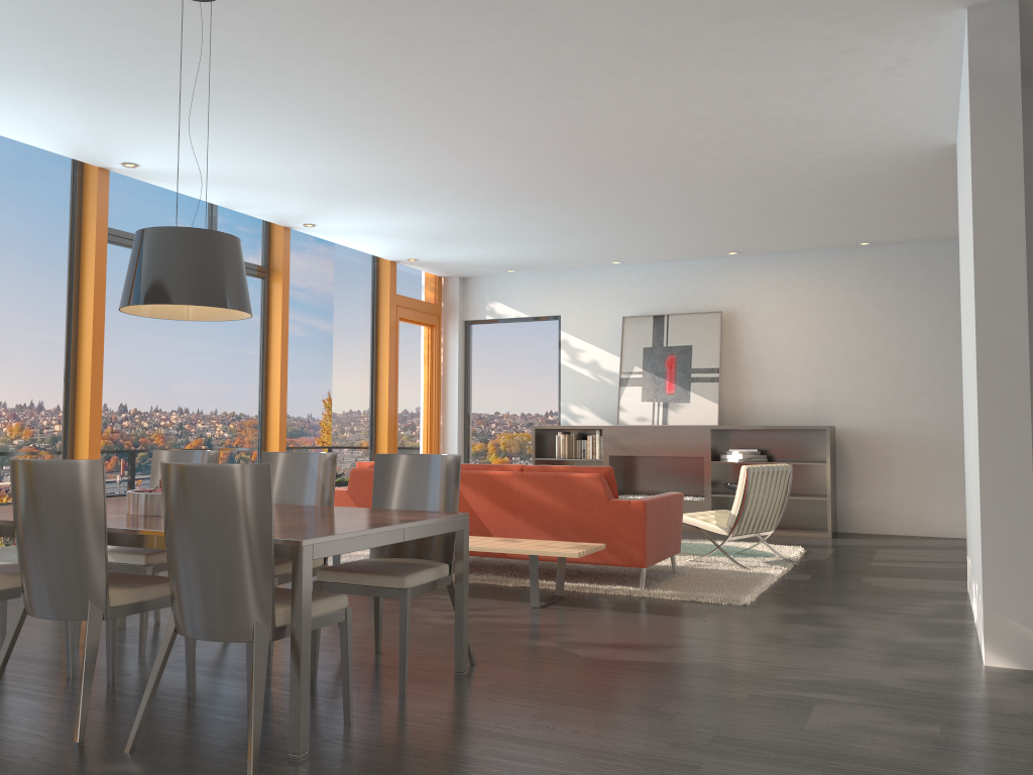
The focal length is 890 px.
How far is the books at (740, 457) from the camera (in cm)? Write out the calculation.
Opposite edges: (720, 458), (767, 458)
Real span ≈ 52.5 cm
Apparent span = 767 − 720 = 47 px
Distance from the camera = focal length × real span / apparent span = 890 × 52.5 / 47 = 994.1 cm
